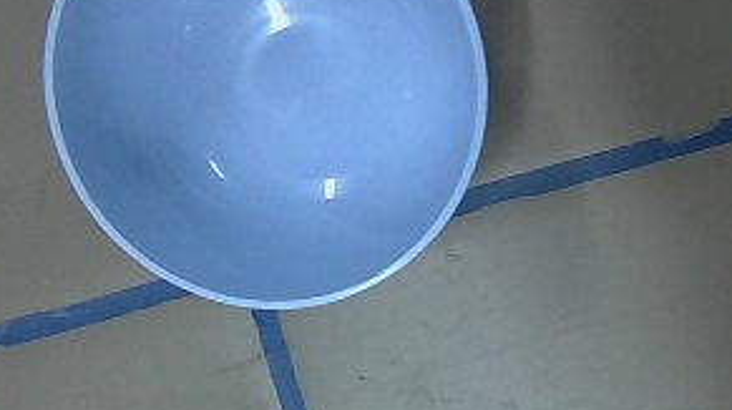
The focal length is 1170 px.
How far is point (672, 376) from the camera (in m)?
0.480
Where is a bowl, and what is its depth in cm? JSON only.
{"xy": [262, 61], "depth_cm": 45.2}
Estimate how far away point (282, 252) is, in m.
0.434
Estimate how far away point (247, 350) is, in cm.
48.4
